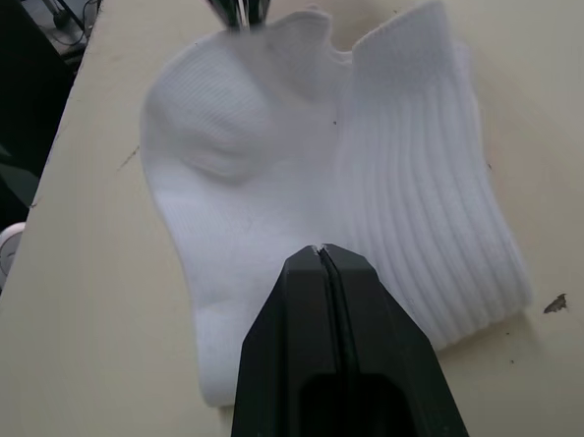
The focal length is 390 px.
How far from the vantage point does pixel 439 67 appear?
106 mm

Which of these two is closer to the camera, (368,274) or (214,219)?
(368,274)

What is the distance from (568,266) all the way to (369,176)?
2.07 inches

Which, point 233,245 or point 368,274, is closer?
point 368,274

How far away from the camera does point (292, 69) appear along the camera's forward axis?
121 mm

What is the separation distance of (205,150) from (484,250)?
0.082 metres

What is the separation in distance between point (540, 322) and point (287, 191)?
72 millimetres

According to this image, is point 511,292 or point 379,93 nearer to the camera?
point 511,292

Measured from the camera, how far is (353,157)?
0.365 feet

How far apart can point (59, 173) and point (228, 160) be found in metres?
0.094

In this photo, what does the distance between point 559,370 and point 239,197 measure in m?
0.090

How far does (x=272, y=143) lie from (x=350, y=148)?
0.024m

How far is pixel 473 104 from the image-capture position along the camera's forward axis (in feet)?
0.342

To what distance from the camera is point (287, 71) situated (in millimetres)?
121

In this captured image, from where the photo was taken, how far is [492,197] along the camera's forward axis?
0.282ft

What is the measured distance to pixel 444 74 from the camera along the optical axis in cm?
10.6

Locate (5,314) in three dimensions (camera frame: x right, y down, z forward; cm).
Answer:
(-10.1, 3.4, 13.3)

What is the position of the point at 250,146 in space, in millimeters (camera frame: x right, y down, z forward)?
(-13, -22, 118)

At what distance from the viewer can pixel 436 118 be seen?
10.4 centimetres

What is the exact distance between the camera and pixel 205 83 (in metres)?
0.118

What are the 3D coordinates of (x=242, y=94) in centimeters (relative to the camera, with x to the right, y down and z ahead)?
(-1.6, -3.8, 11.9)
